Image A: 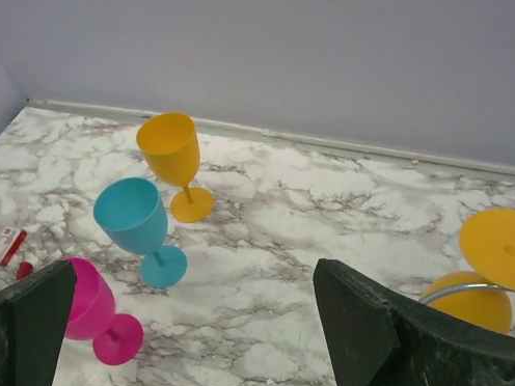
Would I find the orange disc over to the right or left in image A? right
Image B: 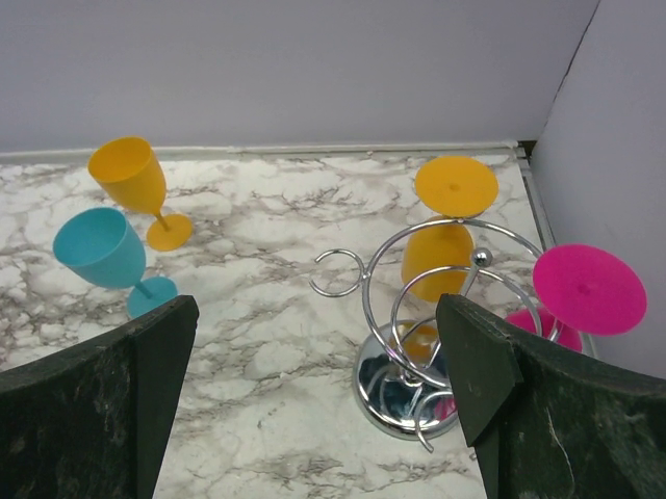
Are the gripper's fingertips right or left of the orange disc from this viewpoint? left
